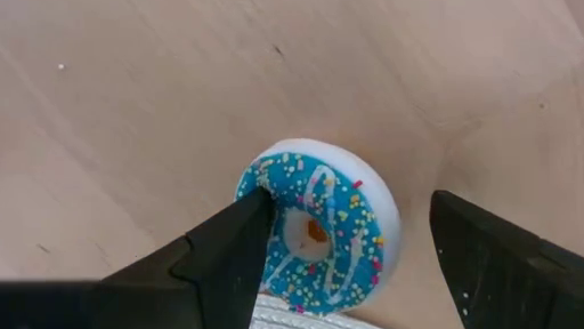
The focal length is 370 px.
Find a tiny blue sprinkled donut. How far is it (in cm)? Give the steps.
Location: (335, 233)
Opposite edges: (298, 139), (347, 309)
Span in the image = sqrt((347 - 298)^2 + (309 - 139)^2) = 177 px
Physical span ≈ 4.9 cm
Depth = focal length * physical span / span in the image = 370 * 4.9 / 177 = 10.2 cm
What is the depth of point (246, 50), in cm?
9.9
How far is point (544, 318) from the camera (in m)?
0.06
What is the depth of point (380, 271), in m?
0.10
